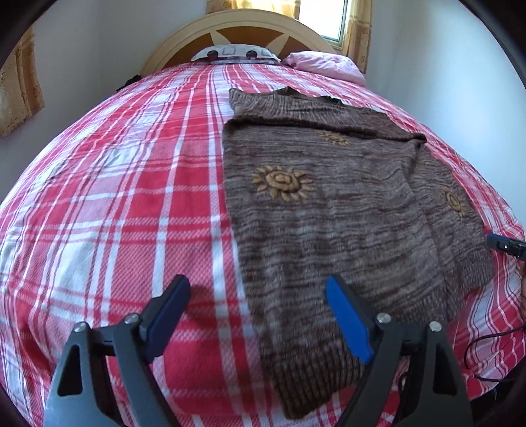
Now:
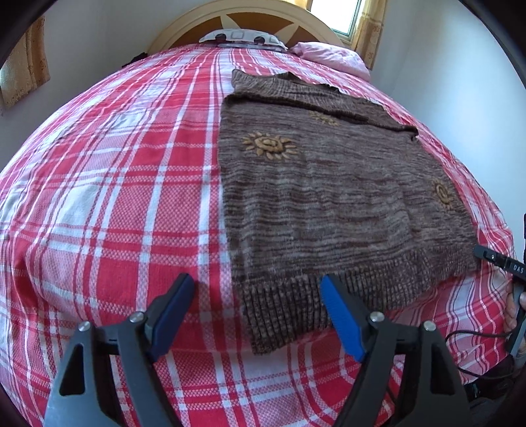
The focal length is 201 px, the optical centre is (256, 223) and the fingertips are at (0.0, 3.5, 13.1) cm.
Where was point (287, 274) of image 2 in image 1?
[319, 343]
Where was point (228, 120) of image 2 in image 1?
[232, 151]
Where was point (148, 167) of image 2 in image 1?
[146, 220]
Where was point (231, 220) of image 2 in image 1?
[252, 288]
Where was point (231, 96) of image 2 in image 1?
[232, 121]
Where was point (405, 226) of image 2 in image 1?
[433, 259]
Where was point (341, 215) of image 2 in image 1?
[370, 262]
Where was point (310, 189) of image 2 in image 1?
[335, 235]
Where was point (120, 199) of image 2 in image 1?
[120, 262]
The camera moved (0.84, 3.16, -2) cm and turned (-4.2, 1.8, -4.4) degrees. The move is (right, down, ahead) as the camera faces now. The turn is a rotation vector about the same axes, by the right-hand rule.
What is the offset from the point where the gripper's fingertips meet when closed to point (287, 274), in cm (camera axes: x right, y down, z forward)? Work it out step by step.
Match in image 1: (319, 343)
Lens distortion: too large to triangulate
Estimated depth ~ 12.0 cm
Right of the camera = (x - centre x) * depth / focal length = (287 - 256) * 12.0 / 201 = 1.9 cm
Down from the camera = (y - centre y) * depth / focal length = (274 - 223) * 12.0 / 201 = 3.0 cm
From the fingertips = (right, down, depth) - fingertips = (1.9, 3.0, 12.0) - (0.0, 3.5, 13.1) = (1.9, -0.5, -1.1) cm
Between the fingers? yes
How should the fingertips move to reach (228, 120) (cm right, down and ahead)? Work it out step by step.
Match in image 1: (232, 151)
Lens distortion: too large to triangulate
Estimated depth ~ 22.4 cm
Right of the camera ~ -3.4 cm
Down from the camera ~ -12.8 cm
From the fingertips = (right, down, depth) - fingertips = (-3.4, -12.8, 22.4) - (0.0, 3.5, 13.1) = (-3.4, -16.3, 9.3) cm
Between the fingers? no
